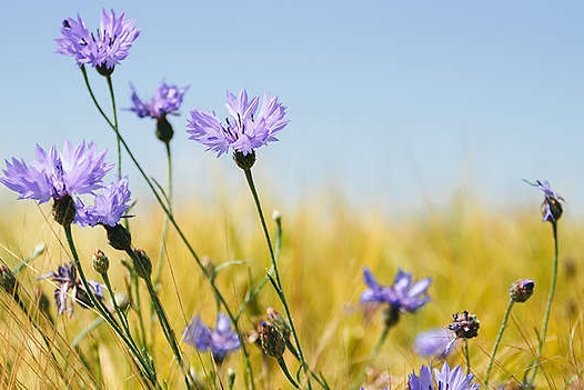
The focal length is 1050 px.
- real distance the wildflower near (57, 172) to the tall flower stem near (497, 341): 0.19 metres.
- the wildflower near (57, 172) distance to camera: 0.39 metres.
